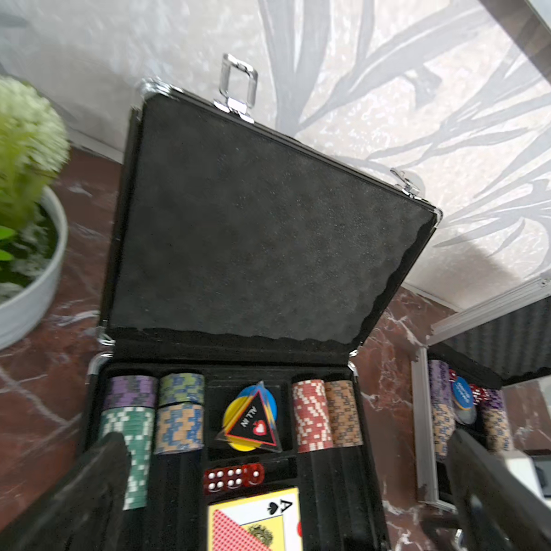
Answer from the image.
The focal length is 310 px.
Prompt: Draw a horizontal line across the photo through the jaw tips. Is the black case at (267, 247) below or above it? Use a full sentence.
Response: The black case at (267, 247) appears above the jaw tips in the photo.

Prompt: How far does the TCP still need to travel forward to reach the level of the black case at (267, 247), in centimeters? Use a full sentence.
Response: The black case at (267, 247) lies ahead of the gripper tips, along the gripper axis, by 20.3 cm.

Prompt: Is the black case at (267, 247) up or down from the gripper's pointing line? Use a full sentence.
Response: To aim directly at the black case at (267, 247), the end effector must shift, in its own frame, down.

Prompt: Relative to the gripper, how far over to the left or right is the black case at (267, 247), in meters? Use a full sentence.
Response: Seen from the wrist camera, the black case at (267, 247) is offset from the fingertips by 0.033 m to the left.

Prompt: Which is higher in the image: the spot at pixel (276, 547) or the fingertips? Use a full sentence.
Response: The fingertips are higher in the image.

